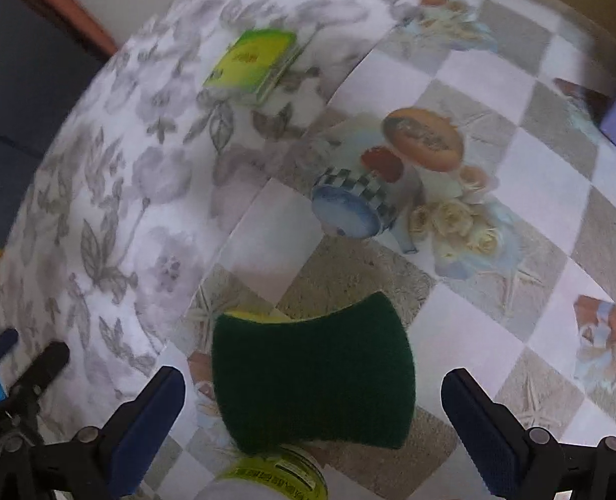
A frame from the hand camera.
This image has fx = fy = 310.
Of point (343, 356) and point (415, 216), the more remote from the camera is point (415, 216).
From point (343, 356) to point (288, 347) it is 2.6 centimeters.
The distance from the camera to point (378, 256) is 16.7 centimeters.
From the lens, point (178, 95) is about 22.8 centimeters away.
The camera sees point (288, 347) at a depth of 13.6 centimeters.
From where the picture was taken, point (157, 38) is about 26.3 centimeters away.
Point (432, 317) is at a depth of 15.4 centimeters.
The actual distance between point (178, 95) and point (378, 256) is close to 21.4 centimeters.
